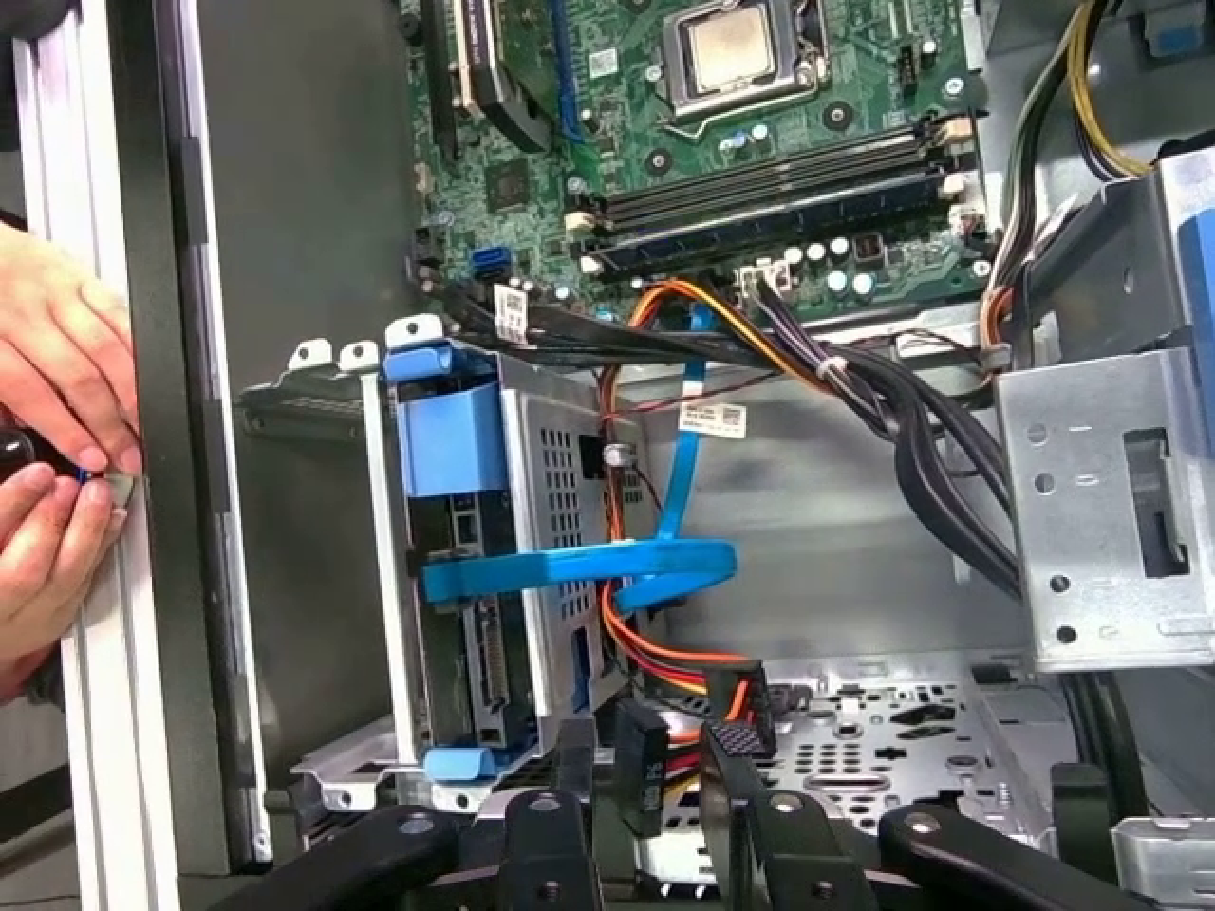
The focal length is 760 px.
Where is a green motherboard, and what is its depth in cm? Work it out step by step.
Pixel: (665, 109)
Edge pixels: (414, 160), (972, 160)
Size in the image = 972 - 414 = 558 px
Real size: about 24.8 cm
Depth = focal length * real size / size in the image = 760 * 24.8 / 558 = 33.8 cm
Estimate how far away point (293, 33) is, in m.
0.279
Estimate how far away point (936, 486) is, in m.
0.196
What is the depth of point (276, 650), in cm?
23.3
